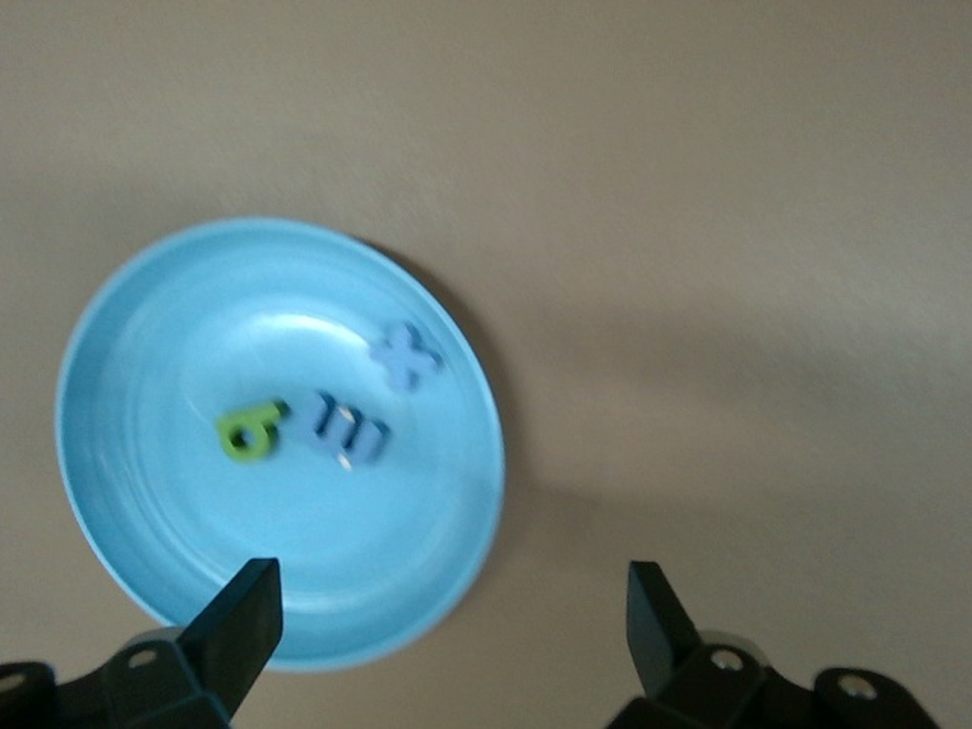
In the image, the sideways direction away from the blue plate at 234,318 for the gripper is right.
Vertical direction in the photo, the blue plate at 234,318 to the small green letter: down.
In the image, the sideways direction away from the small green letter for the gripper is right.
